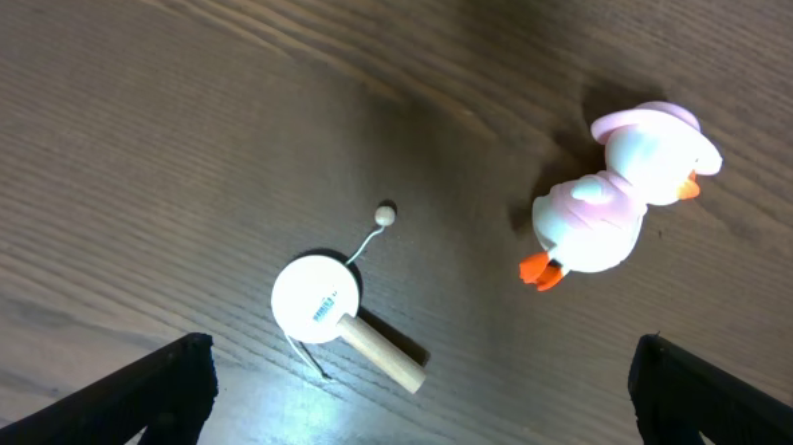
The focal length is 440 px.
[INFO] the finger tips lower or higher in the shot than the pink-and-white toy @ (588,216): lower
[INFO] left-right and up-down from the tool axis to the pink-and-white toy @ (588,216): right 88 mm, then down 31 mm
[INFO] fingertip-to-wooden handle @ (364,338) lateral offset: left 29 mm
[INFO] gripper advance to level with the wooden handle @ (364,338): 119 mm
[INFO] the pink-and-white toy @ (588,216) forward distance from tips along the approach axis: 126 mm
